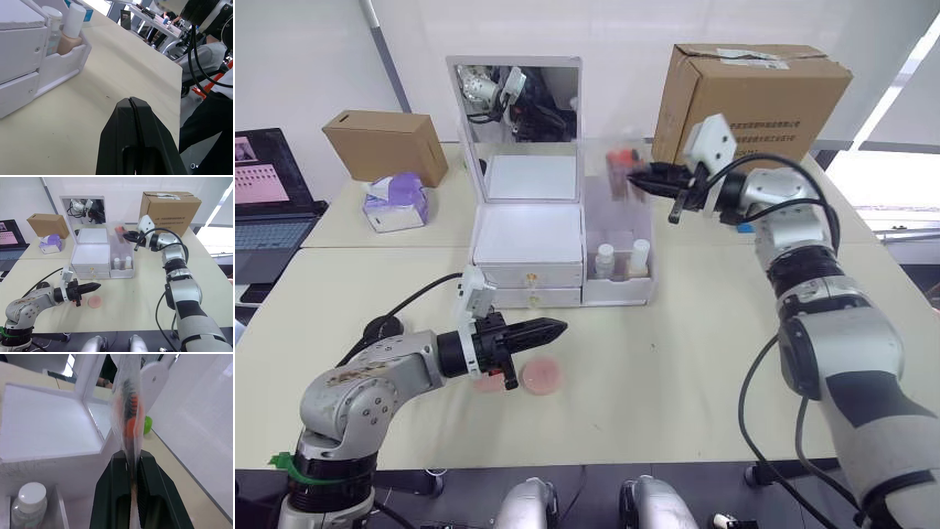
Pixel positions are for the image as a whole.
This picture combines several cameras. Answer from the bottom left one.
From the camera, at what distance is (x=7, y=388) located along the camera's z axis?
229 mm

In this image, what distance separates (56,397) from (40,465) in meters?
0.163

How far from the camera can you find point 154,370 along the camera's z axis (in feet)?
0.449

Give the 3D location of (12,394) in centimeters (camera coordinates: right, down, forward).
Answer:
(-16.3, -7.1, 22.5)

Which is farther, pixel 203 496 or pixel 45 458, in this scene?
pixel 203 496

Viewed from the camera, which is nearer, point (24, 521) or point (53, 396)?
point (24, 521)

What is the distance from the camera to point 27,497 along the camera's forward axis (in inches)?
5.49

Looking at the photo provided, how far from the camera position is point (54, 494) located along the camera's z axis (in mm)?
189

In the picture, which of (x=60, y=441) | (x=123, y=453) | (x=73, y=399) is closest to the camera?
(x=123, y=453)

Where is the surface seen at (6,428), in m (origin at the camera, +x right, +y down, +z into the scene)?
(-0.132, -0.014, 0.170)

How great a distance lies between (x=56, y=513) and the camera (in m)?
0.179

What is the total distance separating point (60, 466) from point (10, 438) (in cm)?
6.4

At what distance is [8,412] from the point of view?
192 mm

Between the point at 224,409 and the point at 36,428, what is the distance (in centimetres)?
62.2

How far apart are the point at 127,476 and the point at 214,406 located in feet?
2.092

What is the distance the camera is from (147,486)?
6.2 cm

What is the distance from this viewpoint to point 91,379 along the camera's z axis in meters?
0.272
